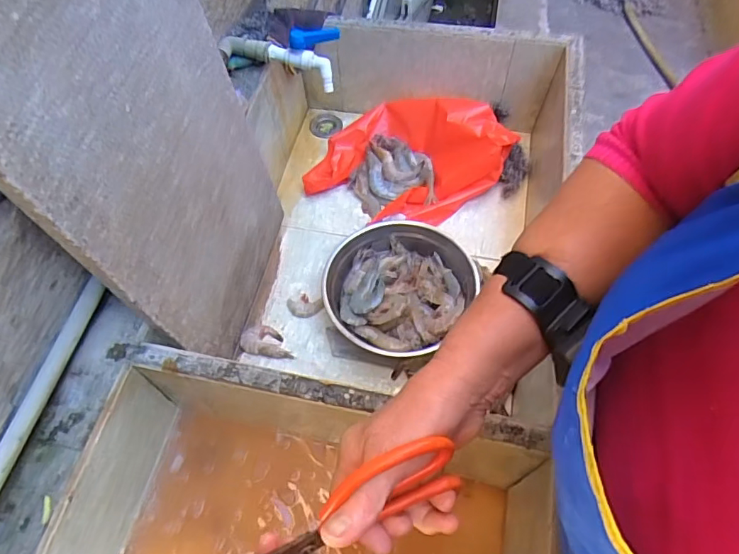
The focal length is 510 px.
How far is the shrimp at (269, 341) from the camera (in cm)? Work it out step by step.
Edges: (239, 344), (294, 355)
Real size: about 8.4 cm
Size in pixels = sqrt((294 - 239)^2 + (355 - 344)^2) = 56 px
Distance from the camera = focal length * real size / size in pixels = 510 * 8.4 / 56 = 76.5 cm
